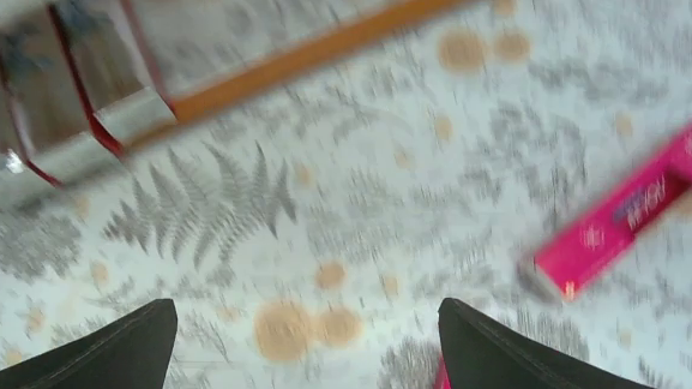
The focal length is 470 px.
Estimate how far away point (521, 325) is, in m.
0.34
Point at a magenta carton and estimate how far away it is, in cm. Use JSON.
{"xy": [603, 233], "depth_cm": 31.5}
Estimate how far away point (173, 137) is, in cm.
38.4
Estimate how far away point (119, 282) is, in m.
0.37
